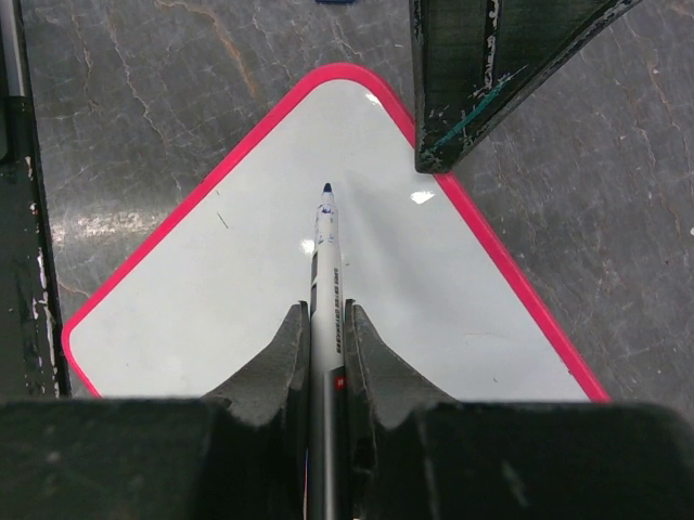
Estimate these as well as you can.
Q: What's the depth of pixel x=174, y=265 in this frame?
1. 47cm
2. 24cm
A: 2
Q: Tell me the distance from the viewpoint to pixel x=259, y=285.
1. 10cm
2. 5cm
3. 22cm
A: 3
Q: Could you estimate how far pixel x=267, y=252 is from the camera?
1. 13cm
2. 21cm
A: 2
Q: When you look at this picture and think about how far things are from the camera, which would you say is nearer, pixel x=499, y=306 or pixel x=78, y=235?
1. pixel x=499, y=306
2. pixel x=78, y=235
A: 1
